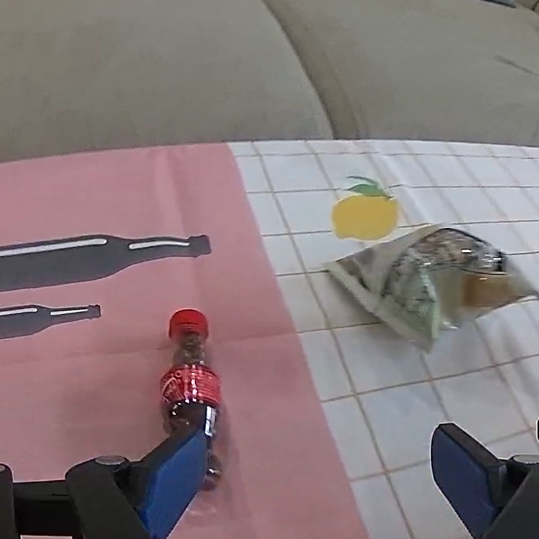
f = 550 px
Q: If this camera image were flipped horizontally twice, which side of the bottle seen at (188, 383) would the packet seen at (426, 281) be on: left or right?
A: right
Q: Suppose the picture is drawn on a screen starting at its bottom row. Which shows up first, the bottle seen at (188, 383) or the packet seen at (426, 281)?
A: the bottle
Q: Which side edge, right or left, would the bottle seen at (188, 383) leave the frame through if it took the longest horizontal path out?
A: right
